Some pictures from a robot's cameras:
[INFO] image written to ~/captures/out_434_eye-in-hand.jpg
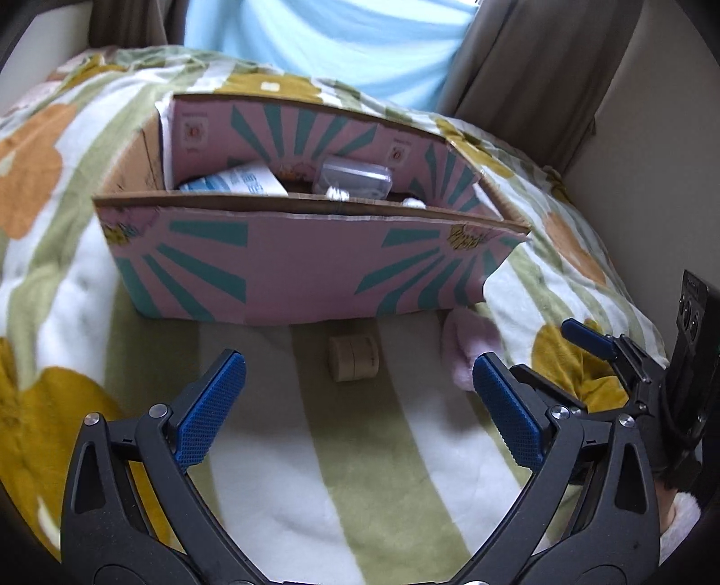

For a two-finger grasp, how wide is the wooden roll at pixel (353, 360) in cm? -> 3.4 centimeters.
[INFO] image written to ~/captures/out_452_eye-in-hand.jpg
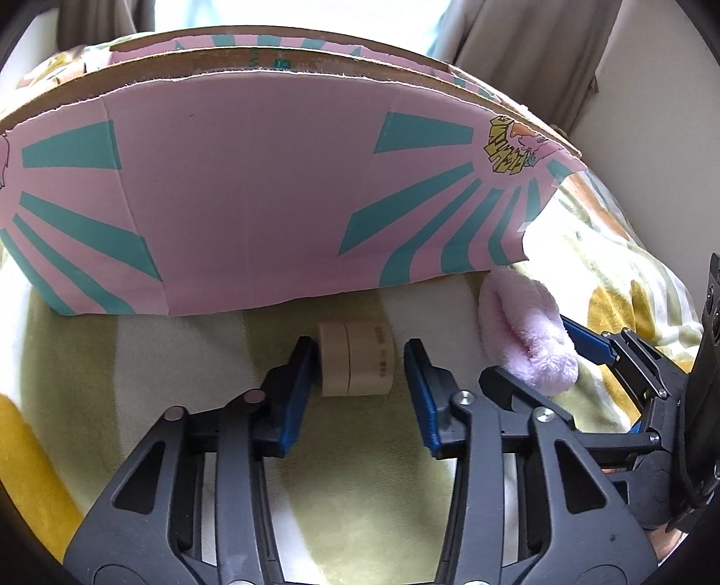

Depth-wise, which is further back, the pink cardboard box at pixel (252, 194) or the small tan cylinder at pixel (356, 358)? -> The small tan cylinder.
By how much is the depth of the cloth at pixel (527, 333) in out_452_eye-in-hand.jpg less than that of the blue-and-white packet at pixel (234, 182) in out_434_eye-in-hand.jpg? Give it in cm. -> 9.4 centimeters.
